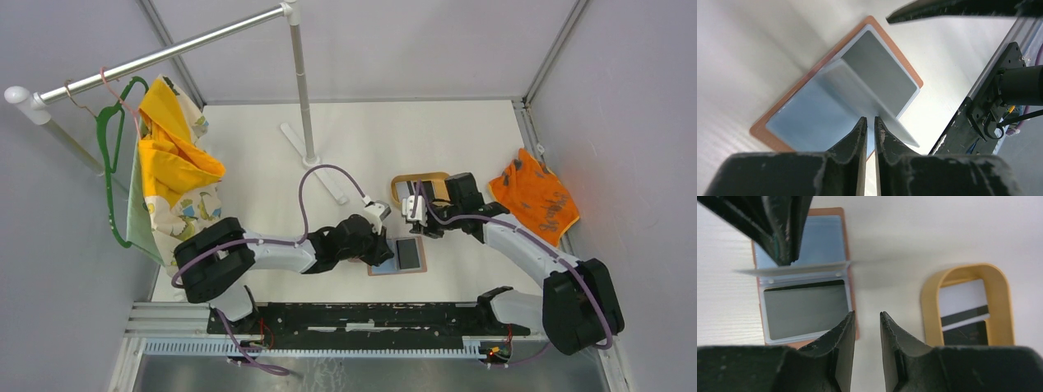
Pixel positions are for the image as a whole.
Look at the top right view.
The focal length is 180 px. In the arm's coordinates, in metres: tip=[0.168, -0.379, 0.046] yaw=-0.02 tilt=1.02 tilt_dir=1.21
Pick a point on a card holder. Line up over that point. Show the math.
Card holder: pixel (799, 120)
Spot straight below the gripper: (853, 118)
Error right in the image ≈ -0.053 m
Error up in the image ≈ 0.000 m
Image right, in the arm's axes = (cos(yaw), sin(yaw)) = (cos(-0.02), sin(-0.02)) = (1.000, -0.020)
Image up, in the arm's axes = (-sin(yaw), cos(yaw)) = (0.020, 1.000)
Move = error right × image right + error up × image up = -0.053 × (1.000, -0.020) + 0.000 × (0.020, 1.000) = (-0.053, 0.001) m
Goal = tip + move = (0.168, -0.379) + (-0.053, 0.001) = (0.115, -0.378) m
Length of the move = √((-0.053)² + 0.001²) = 0.053 m
Lined up to begin with (within 0.02 m)? 0.053 ≥ 0.02, so no
